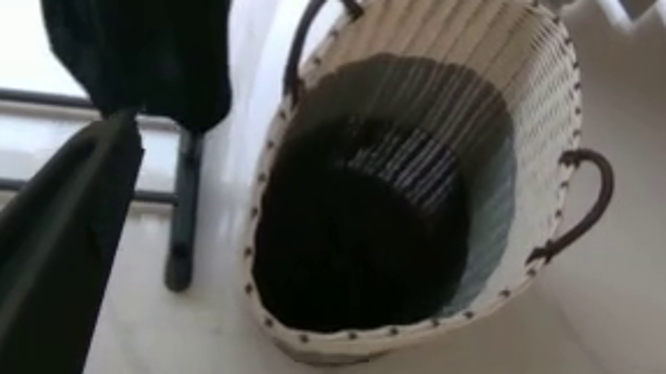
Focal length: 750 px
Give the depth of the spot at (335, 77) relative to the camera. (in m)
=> around 1.16 m
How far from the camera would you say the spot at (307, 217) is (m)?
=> around 1.32 m
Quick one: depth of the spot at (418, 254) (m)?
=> around 1.34 m
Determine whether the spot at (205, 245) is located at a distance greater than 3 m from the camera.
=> no
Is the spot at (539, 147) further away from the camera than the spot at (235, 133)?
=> no
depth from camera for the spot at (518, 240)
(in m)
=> around 1.06 m
